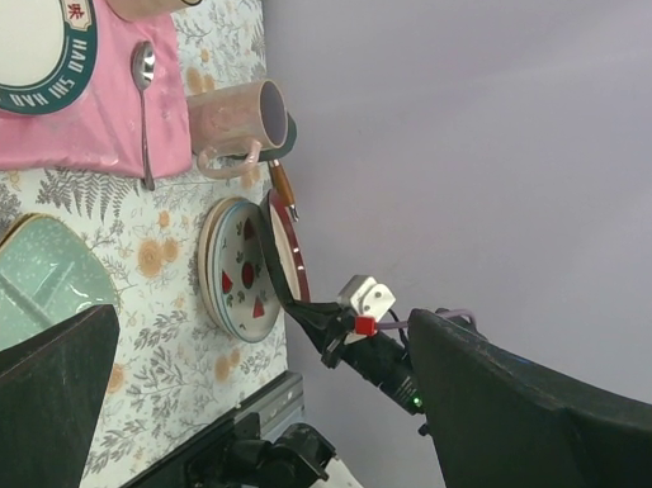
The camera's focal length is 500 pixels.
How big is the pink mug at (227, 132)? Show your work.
True span: about 13.1 cm
Edge pixels: (192, 140), (287, 120)
Apparent span = sqrt((287 - 192)^2 + (140 - 120)^2) = 97 px
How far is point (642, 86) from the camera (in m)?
0.70
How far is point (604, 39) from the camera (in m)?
0.72
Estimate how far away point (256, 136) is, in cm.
60.9
